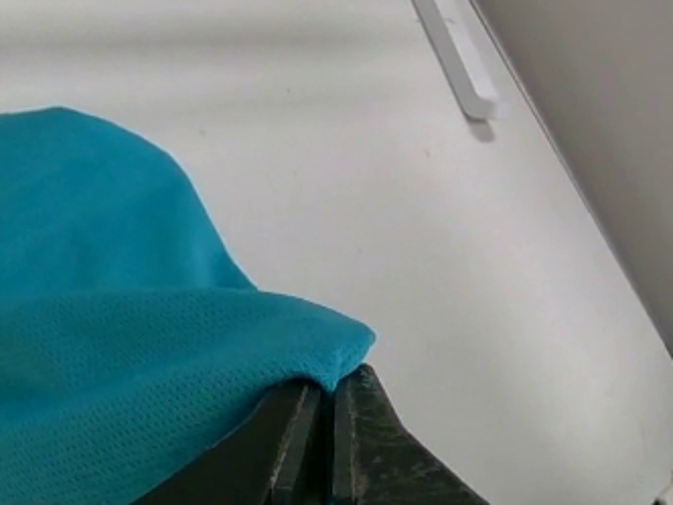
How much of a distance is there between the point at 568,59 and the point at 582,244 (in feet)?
0.642

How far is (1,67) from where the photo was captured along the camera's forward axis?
411mm

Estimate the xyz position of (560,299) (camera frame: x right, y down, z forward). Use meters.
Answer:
(0.179, 0.037, 0.627)

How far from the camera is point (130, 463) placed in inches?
5.43

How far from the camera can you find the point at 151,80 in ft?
1.537

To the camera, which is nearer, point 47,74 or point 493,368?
point 47,74

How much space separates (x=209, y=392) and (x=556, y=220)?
23.02 inches

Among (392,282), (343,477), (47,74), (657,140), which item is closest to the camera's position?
(343,477)

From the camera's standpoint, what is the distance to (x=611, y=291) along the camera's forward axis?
26.87 inches

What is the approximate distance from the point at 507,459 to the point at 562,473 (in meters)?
0.054

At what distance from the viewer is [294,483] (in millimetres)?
91

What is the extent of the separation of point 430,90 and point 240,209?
24.7 centimetres

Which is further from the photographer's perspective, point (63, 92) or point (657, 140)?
point (657, 140)

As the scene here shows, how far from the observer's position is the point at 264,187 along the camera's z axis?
486 millimetres

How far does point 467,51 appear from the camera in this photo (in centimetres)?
67.4

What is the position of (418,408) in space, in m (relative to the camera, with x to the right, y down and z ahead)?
(0.050, 0.096, 0.481)

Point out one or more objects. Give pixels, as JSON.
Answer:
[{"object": "fabric", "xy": [11, 319]}]

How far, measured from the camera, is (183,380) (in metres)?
0.138
